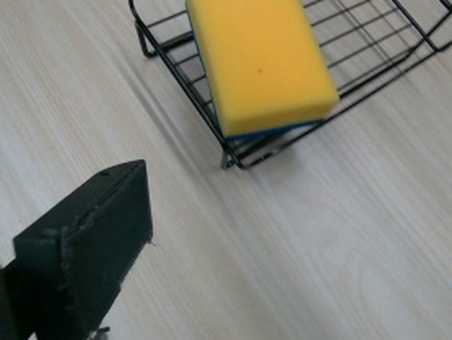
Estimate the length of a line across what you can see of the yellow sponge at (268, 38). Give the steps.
Physical size ≈ 6.8 cm
Opposite edges: (202, 58), (309, 27)
Size in the image = √((309 − 202)² + (58 − 27)²) = 111 px
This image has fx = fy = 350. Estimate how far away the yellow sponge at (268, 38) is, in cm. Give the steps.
Distance = focal length × physical size ÷ size in the image = 350 × 6.8 ÷ 111 = 21.4 cm
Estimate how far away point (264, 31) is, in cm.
21.0
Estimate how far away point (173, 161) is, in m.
0.242
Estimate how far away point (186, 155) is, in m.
0.245
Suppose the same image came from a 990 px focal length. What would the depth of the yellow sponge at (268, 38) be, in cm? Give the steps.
Distance = focal length × physical size ÷ size in the image = 990 × 6.8 ÷ 111 = 60.6 cm
